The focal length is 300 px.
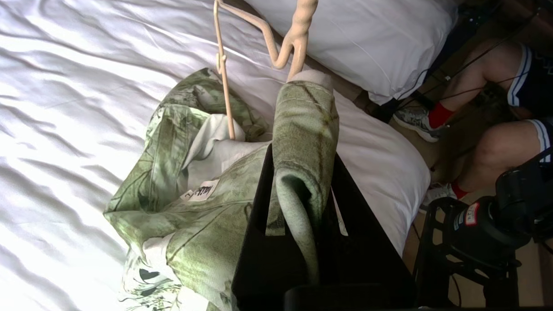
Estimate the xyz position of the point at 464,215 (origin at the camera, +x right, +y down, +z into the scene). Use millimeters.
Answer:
(306, 98, 477)

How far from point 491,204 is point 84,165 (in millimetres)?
592

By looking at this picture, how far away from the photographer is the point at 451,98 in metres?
1.341

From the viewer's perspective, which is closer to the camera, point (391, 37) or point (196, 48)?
point (196, 48)

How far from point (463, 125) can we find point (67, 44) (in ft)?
5.832

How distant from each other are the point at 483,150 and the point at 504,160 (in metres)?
0.062

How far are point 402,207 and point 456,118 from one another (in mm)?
1376

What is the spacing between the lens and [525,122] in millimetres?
936

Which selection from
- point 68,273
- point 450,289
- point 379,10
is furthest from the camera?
point 379,10

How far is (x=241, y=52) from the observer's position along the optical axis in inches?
23.29

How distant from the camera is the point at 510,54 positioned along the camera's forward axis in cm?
113.1

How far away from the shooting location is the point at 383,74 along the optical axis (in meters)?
1.051

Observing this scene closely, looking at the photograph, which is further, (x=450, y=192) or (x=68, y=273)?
(x=450, y=192)

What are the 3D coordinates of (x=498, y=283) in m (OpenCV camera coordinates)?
(0.364, 0.211, 0.478)

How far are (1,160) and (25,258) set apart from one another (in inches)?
5.14

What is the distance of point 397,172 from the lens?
54.9 centimetres

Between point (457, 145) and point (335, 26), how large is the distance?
0.963 meters

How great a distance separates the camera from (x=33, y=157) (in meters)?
0.376

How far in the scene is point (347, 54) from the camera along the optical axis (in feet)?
3.492

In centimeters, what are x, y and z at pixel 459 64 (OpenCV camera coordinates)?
(75.7, -37.8, 122.2)

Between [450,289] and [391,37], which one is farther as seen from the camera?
[391,37]

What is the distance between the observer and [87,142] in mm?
404

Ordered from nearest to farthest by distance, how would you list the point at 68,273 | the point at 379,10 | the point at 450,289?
1. the point at 68,273
2. the point at 450,289
3. the point at 379,10
